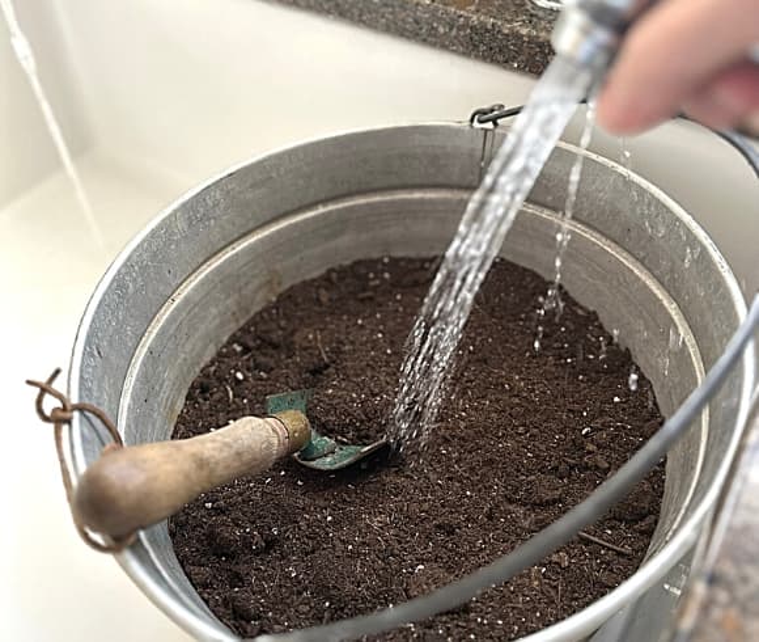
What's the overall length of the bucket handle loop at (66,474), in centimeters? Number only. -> 8.2
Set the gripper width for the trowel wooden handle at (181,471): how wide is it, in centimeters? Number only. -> 2.6
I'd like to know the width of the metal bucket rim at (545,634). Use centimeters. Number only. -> 27.6
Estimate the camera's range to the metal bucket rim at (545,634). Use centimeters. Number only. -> 52.1
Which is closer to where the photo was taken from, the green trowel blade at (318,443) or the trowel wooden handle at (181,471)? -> trowel wooden handle
